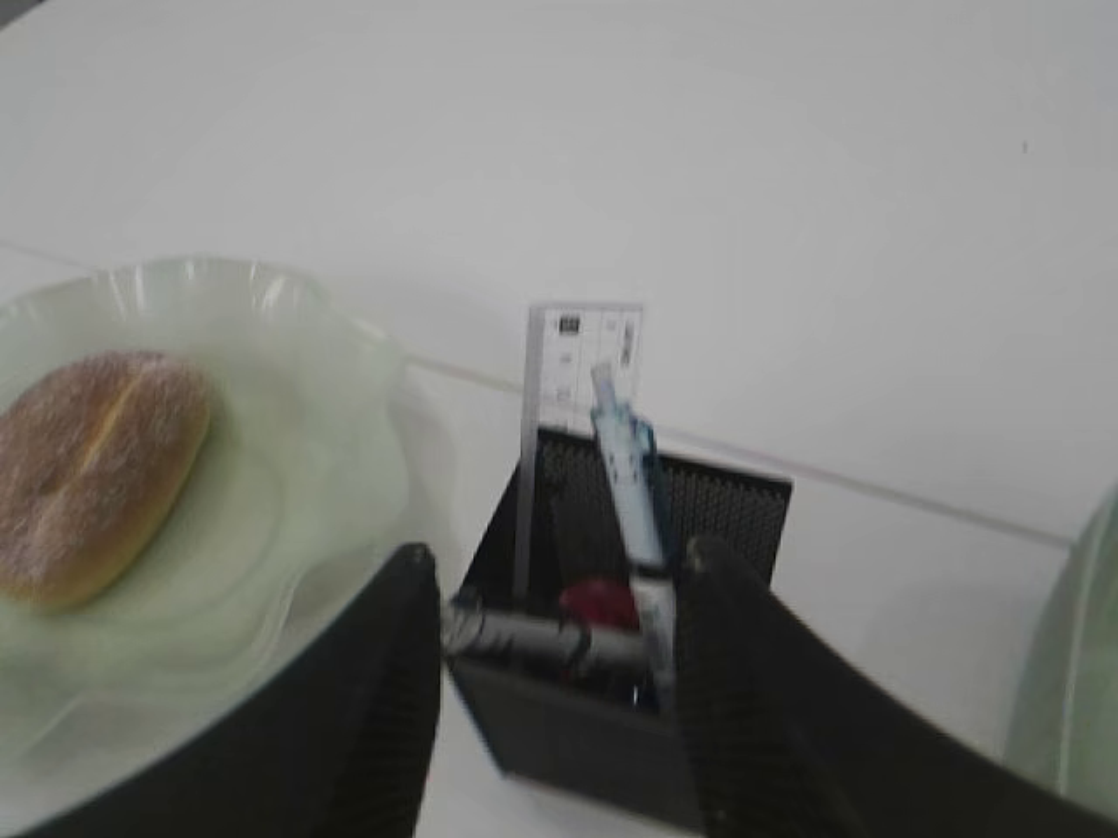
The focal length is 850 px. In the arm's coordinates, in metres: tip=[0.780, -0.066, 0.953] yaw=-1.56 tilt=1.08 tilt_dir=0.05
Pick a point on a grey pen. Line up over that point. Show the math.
Grey pen: at (544, 641)
Spot straight below the gripper: (595, 830)
Gap right in the image ≈ -0.009 m
Gap up in the image ≈ 0.024 m
Image right, in the arm's axes = (cos(yaw), sin(yaw)) = (cos(-1.56), sin(-1.56)) = (0.011, -1.000)
Image up, in the arm's axes = (-sin(yaw), cos(yaw)) = (1.000, 0.011)
Move = gap right × image right + gap up × image up = -0.009 × (0.011, -1.000) + 0.024 × (1.000, 0.011) = (0.024, 0.009) m
New position = tip + move = (0.780, -0.066) + (0.024, 0.009) = (0.804, -0.057) m
Length of the move = √(0.024² + 0.009²) = 0.026 m
Lined up to begin with (within 0.02 m)? 0.026 ≥ 0.02, so no
